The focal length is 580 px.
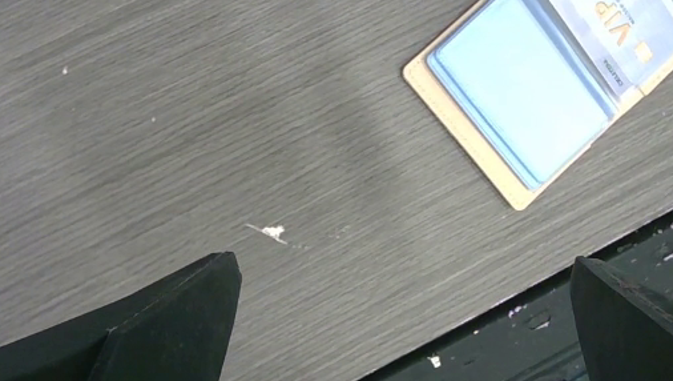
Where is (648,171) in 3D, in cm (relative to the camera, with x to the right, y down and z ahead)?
(18.8, -1.2, 32.4)

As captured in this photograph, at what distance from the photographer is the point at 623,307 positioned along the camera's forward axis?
0.344 feet

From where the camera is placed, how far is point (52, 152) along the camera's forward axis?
30.3 cm

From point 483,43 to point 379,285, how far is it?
0.145 m

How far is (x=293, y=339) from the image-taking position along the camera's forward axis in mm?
326

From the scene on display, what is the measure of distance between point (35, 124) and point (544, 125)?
26.1cm

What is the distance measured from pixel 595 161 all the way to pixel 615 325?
0.779ft

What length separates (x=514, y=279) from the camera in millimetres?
329

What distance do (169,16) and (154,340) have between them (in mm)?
227

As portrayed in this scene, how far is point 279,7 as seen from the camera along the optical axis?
29.9 cm

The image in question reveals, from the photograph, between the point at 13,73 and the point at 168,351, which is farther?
the point at 13,73

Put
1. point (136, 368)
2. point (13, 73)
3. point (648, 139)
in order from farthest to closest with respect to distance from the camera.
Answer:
point (648, 139), point (13, 73), point (136, 368)

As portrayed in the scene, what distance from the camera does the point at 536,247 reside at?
1.073 ft

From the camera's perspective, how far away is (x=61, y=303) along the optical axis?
31.5 centimetres

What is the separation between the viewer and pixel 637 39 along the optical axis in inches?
11.97

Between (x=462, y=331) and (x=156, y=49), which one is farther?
(x=462, y=331)

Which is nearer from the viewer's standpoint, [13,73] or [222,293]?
[222,293]

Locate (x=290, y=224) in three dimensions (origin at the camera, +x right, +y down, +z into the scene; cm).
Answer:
(-2.3, 1.8, 31.6)

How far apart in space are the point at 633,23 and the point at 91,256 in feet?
1.042

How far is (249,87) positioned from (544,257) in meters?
0.193

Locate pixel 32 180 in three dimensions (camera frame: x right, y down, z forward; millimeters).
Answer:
(-148, -5, 305)

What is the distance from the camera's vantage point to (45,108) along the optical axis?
30.0cm

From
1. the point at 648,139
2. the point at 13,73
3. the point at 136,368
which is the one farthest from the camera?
the point at 648,139
